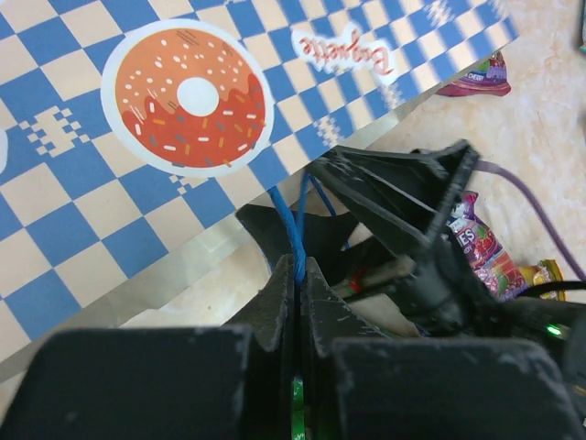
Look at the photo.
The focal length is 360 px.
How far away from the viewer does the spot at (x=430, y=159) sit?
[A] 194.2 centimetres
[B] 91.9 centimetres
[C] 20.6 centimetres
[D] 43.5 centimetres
C
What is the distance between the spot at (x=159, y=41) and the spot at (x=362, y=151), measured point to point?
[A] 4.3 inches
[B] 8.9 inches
A
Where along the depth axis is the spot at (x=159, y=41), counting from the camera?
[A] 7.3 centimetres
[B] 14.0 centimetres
B
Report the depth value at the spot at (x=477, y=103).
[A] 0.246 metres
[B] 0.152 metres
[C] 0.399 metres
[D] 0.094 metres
C
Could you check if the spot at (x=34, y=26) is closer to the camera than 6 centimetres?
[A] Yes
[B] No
B
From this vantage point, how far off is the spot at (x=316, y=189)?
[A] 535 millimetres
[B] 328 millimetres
B
